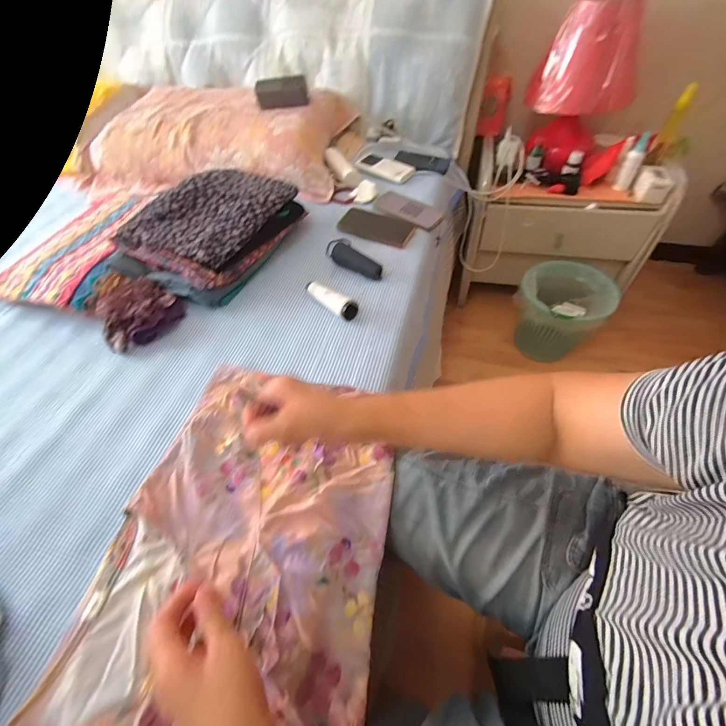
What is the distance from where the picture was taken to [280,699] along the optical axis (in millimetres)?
304

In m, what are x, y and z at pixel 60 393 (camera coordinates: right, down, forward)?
(-0.451, 0.046, 0.502)

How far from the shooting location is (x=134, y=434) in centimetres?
48.1

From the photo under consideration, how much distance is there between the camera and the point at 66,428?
18.41 inches

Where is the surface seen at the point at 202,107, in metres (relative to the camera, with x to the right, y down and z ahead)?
(-0.420, -0.670, 0.881)

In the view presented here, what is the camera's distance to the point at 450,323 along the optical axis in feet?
4.104

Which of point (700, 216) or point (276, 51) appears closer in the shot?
point (276, 51)

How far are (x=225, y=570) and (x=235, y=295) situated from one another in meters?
0.443

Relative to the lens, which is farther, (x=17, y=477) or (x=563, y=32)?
(x=563, y=32)

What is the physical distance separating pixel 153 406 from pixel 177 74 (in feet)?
3.569

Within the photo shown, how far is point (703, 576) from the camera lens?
0.191 meters

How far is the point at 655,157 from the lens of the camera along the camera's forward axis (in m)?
0.915

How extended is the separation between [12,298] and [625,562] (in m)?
0.910

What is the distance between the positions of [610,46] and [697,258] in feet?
3.018

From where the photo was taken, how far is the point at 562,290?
1.109 metres

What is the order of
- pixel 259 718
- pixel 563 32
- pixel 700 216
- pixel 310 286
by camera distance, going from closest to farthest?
pixel 259 718 → pixel 310 286 → pixel 563 32 → pixel 700 216

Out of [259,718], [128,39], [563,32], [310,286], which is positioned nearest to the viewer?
[259,718]

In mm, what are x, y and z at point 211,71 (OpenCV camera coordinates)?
(-447, -860, 990)

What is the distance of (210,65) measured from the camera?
0.985 metres

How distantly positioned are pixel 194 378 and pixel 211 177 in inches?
16.53

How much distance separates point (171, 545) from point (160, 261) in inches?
18.08

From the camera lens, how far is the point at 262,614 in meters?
0.342

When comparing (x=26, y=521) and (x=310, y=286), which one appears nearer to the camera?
(x=26, y=521)
